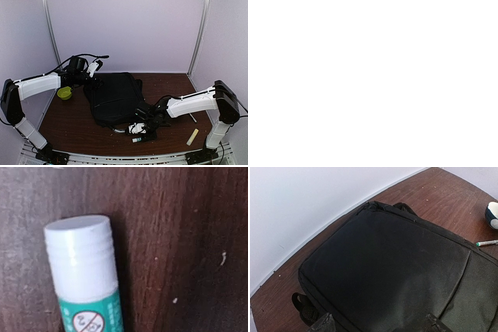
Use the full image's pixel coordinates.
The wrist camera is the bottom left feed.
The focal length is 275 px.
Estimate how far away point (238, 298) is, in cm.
9.5
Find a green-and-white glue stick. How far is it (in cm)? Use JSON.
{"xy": [86, 302], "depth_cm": 7.5}
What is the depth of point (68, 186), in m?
0.089
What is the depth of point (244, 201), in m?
0.089
